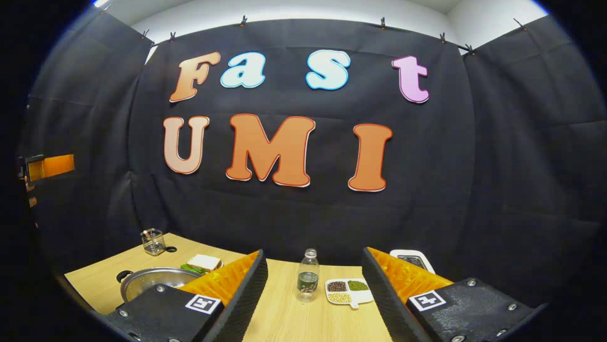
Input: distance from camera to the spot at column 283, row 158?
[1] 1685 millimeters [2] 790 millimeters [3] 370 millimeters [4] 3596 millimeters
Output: 2
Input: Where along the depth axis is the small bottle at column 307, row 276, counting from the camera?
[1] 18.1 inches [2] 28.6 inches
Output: 1
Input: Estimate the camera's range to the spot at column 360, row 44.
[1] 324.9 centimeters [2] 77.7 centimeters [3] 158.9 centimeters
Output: 2
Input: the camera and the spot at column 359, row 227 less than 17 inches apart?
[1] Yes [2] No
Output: 2
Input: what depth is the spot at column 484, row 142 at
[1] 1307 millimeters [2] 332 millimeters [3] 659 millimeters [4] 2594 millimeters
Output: 3
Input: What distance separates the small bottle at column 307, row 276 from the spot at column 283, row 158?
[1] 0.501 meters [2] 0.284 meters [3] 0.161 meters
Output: 1
